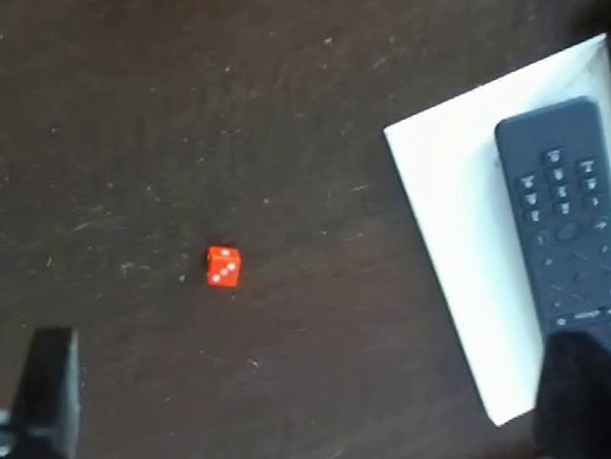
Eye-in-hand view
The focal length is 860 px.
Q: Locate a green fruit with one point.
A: not found
Q: What's the depth of the orange-red die in this frame? A rough figure will do. Don't use digits.
A: forty-four centimetres
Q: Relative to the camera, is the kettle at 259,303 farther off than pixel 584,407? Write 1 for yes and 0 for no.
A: not in view
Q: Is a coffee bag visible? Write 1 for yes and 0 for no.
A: 0
Q: Please report the distance between the lens and the white paper at 468,230. A rough figure will do. Don't use digits.
A: forty-seven centimetres
Q: What is the Euclidean distance between the remote control at 569,218 and pixel 272,142? A rough figure will do. Don't use digits.
A: fifteen centimetres
